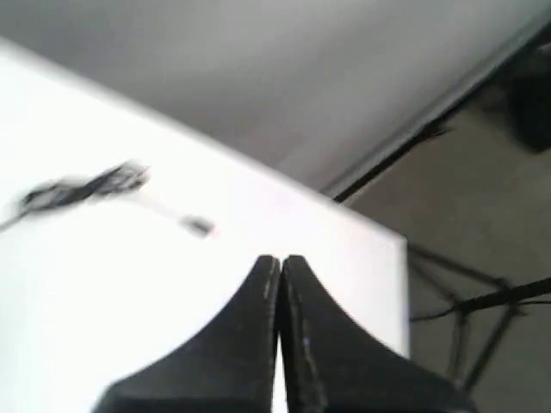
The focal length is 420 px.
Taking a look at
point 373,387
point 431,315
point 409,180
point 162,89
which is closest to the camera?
point 373,387

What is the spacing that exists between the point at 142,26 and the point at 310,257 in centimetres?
52.1

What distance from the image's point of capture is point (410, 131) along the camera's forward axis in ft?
3.44

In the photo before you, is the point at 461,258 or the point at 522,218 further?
the point at 522,218

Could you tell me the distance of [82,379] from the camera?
0.32m

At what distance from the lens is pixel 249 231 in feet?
1.49

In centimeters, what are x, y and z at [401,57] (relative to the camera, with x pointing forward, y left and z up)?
(84.5, -25.1, 26.3)

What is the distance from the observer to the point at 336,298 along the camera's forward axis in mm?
464

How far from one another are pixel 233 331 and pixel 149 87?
84.8cm

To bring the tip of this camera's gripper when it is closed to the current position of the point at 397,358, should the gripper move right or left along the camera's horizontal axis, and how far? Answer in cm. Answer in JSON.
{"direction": "right", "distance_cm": 1.7}

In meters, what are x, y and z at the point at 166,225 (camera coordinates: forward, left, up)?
(0.412, 0.105, -0.035)

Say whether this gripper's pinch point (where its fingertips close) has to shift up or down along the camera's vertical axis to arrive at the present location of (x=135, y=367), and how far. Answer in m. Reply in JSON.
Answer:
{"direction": "down", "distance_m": 0.107}

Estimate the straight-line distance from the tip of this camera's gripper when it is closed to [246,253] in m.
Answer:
0.32

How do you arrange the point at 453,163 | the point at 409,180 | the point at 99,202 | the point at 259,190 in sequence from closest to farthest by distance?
the point at 99,202 < the point at 259,190 < the point at 409,180 < the point at 453,163

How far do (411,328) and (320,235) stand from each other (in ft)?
4.36

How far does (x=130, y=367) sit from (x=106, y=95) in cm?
28.0

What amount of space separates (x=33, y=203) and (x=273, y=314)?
34.8 cm

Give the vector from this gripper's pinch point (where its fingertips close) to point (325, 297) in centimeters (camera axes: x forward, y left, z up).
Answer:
(-2.9, -0.9, 1.1)

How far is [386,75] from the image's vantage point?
2.900ft

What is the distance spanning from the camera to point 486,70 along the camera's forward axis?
0.89 meters

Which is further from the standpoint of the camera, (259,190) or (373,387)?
(259,190)

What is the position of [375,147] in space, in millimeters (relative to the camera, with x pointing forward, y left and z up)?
(1098, -261, 109)

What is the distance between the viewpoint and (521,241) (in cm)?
214.3

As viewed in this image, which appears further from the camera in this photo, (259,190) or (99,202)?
(259,190)

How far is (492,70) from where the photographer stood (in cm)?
86.0

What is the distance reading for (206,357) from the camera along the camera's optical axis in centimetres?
6.6

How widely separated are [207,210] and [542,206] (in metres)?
2.52
